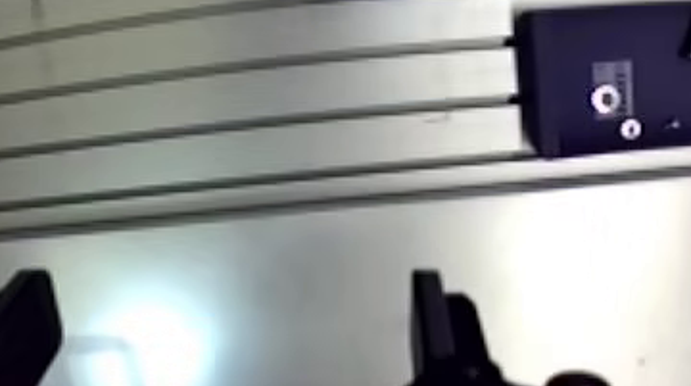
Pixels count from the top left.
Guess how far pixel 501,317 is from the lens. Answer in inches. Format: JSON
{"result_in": 26.1}
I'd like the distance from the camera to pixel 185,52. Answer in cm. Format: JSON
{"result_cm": 60.5}
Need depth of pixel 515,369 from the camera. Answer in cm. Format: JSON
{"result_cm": 67.8}
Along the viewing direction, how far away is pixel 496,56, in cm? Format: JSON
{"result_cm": 60.7}
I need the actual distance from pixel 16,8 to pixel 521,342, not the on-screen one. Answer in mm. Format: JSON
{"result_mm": 553}
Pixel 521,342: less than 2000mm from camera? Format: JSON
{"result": true}
